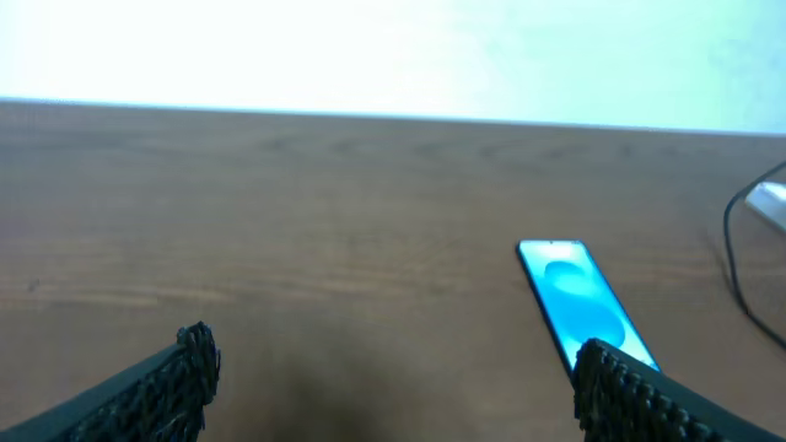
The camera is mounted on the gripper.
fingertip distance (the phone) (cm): 30.6
